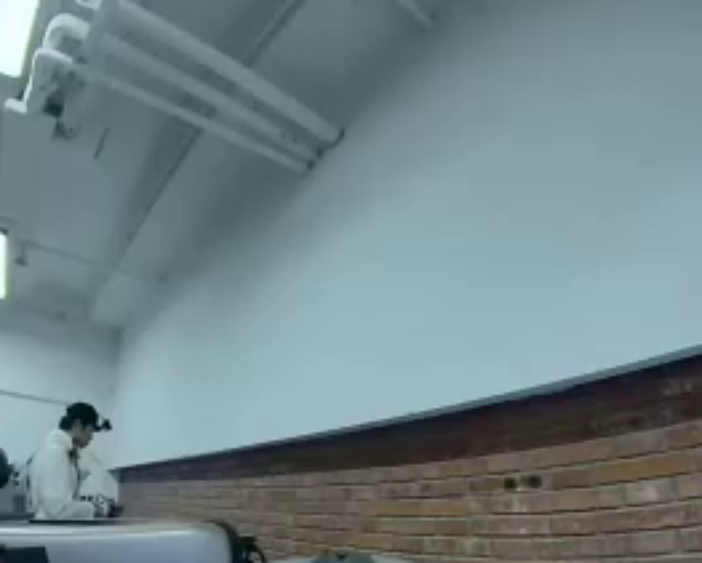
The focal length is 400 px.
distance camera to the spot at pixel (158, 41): 159.5 centimeters.
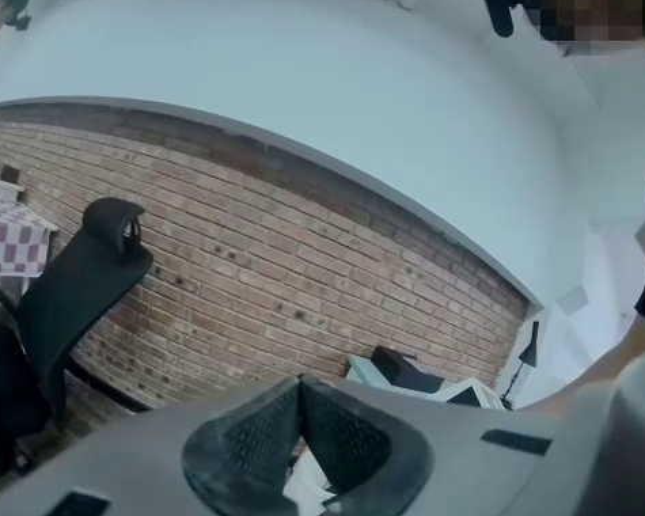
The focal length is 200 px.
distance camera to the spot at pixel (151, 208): 67.5 centimeters.
